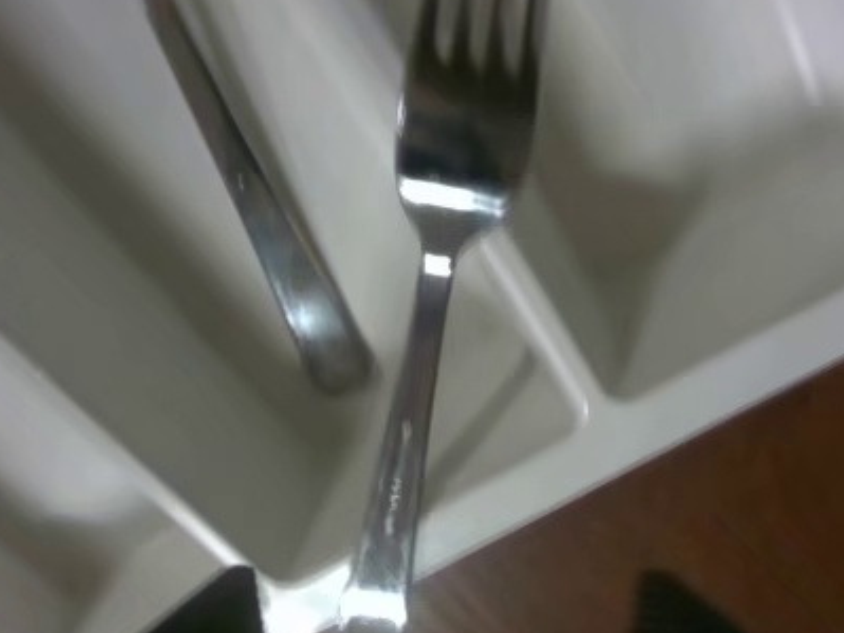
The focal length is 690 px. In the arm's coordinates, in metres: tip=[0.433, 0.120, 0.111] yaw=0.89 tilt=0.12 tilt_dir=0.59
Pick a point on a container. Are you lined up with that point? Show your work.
Container: pixel (785, 246)
Spot straight below the gripper: (396, 290)
Offset right in the picture ≈ 0.097 m
Offset up in the picture ≈ 0.020 m
Picture right, in the arm's axes = (cos(yaw), sin(yaw)) = (cos(0.89), sin(0.89)) = (0.629, 0.777)
Picture up, in the arm's axes = (-sin(yaw), cos(yaw)) = (-0.777, 0.629)
Move = offset right × picture right + offset up × picture up = 0.097 × (0.629, 0.777) + 0.020 × (-0.777, 0.629) = (0.045, 0.088) m
Target = tip + move = (0.433, 0.120) + (0.045, 0.088) = (0.478, 0.208) m
Length of the move = √(0.045² + 0.088²) = 0.099 m
Lined up (within 0.02 m)? 0.099 ≥ 0.02, so no
